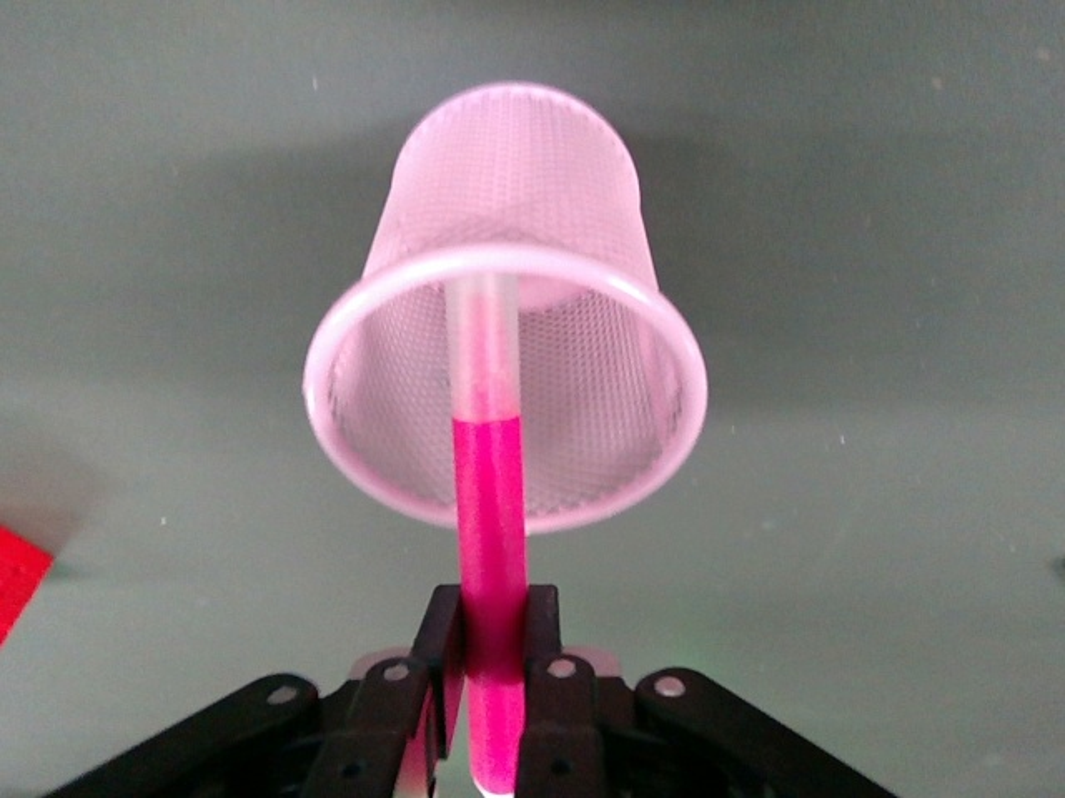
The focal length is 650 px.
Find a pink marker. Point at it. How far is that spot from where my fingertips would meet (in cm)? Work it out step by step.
Where the fingertips would meet: pixel (497, 649), depth ≈ 16.4 cm
Pink marker: pixel (483, 300), depth ≈ 13.2 cm
Forward = object depth − fingertip depth = 13.2 − 16.4 = -3.2 cm
Right of the fingertips ≈ -0.1 cm
Down from the fingertips ≈ -8.4 cm
Straight-line distance = √(forward² + right² + down²) = √((-3.2)² + (-0.1)² + (-8.4)²) = 9.0 cm
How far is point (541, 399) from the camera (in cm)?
20.0
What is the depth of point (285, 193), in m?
0.210
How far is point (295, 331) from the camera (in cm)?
25.1
